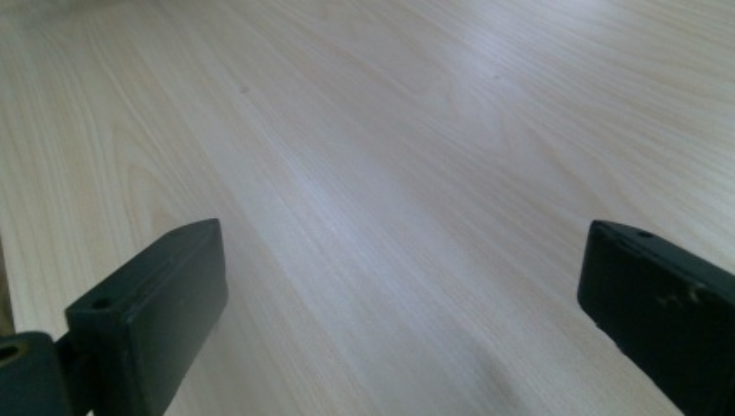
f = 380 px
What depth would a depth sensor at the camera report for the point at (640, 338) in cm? 7.8cm, roughly.
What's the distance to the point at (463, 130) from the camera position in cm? Estimated at 20.7cm.
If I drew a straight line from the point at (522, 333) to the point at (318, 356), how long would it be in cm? Straight line: 7.9cm.
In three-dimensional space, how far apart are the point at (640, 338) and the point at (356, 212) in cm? Around 12.4cm.
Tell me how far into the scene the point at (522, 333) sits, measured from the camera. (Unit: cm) I'd say 14.4cm.
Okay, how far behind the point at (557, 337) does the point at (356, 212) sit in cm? Approximately 3.9cm.
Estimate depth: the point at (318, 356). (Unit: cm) It's about 14.6cm away.
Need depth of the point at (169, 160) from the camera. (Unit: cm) The point at (169, 160) sits about 21.1cm away.
